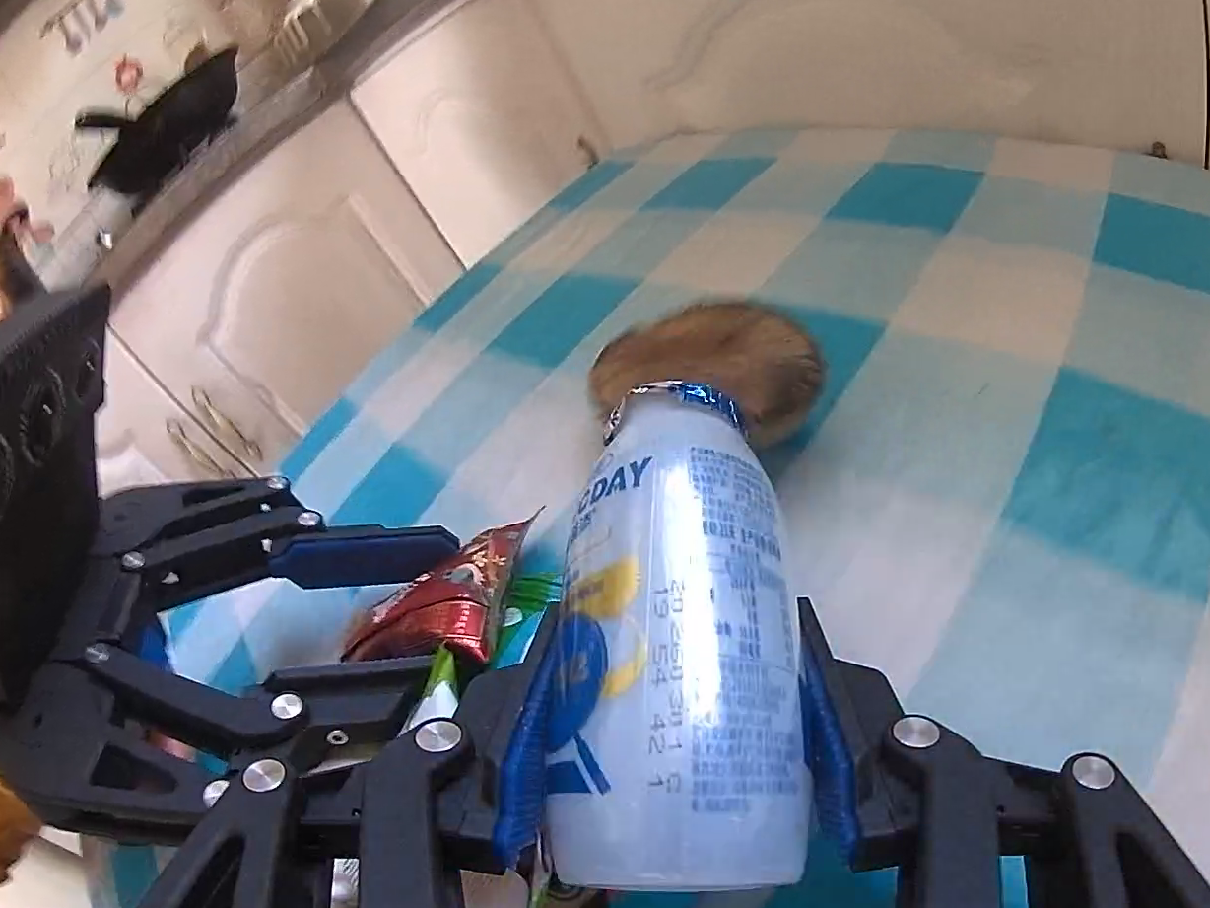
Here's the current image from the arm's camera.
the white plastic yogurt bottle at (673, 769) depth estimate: 72 mm
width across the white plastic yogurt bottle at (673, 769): 39 mm
